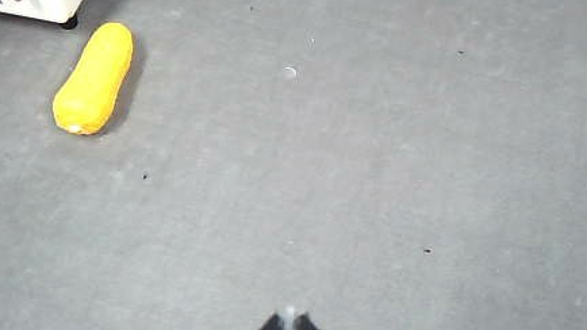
Question: When adding a border on one side to centre the small yellow fruit at (83, 107), which side gets the border, left or right?
Options: right | left
Answer: left

Question: If you read the photo like a line of English text, does the small yellow fruit at (83, 107) come before or after the middle?
Options: before | after
Answer: before

